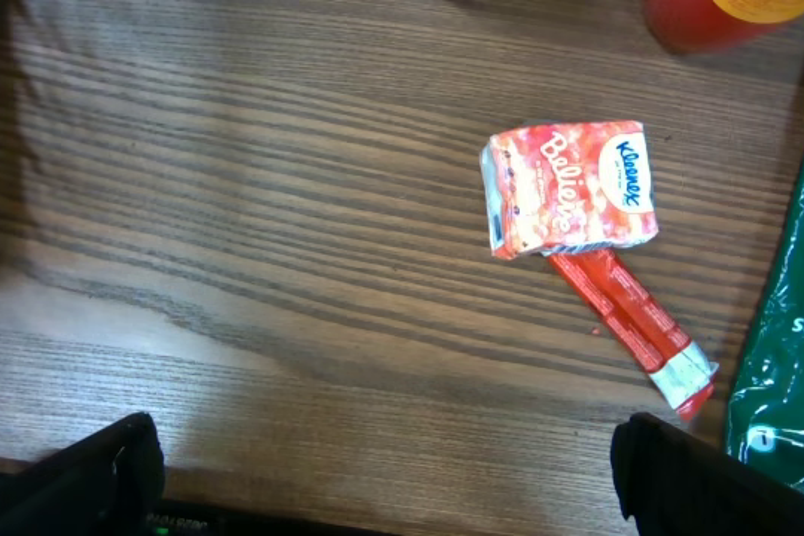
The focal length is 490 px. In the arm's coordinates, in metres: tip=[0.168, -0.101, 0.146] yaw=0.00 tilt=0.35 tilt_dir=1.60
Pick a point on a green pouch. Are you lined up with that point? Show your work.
Green pouch: pixel (800, 404)
Spot straight below the gripper: (396, 302)
Gap right in the picture ≈ 0.208 m
Gap up in the picture ≈ -0.048 m
Picture right, in the arm's axes = (cos(yaw), sin(yaw)) = (cos(0.00), sin(0.00)) = (1.000, 0.000)
Picture up, in the arm's axes = (-sin(yaw), cos(yaw)) = (0.000, 1.000)
Move = gap right × picture right + gap up × picture up = 0.208 × (1.000, 0.000) + (-0.048) × (0.000, 1.000) = (0.208, -0.048) m
New position = tip + move = (0.168, -0.101) + (0.208, -0.048) = (0.376, -0.149) m
Distance to move = √(0.208² + (-0.048)²) = 0.213 m
Lined up (within 0.02 m)? 0.213 ≥ 0.02, so no
